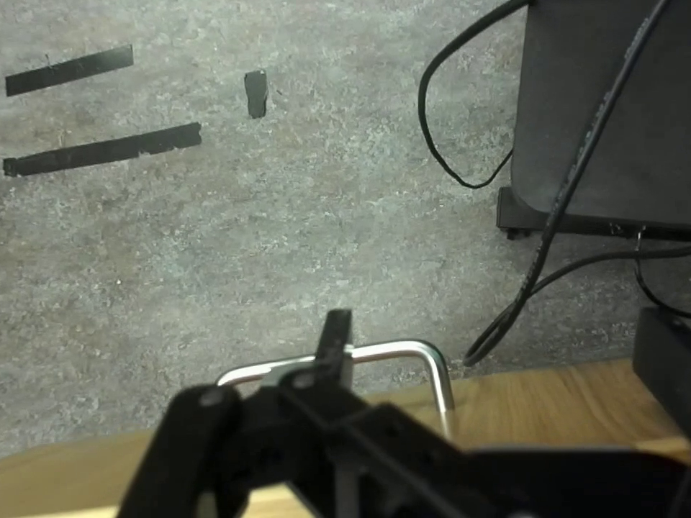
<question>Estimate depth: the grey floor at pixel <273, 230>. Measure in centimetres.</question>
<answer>108.5</answer>
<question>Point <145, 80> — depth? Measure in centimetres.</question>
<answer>121.7</answer>
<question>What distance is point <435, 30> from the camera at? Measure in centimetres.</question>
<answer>103.2</answer>
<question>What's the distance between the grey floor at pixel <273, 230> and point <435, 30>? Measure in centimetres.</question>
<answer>51.1</answer>
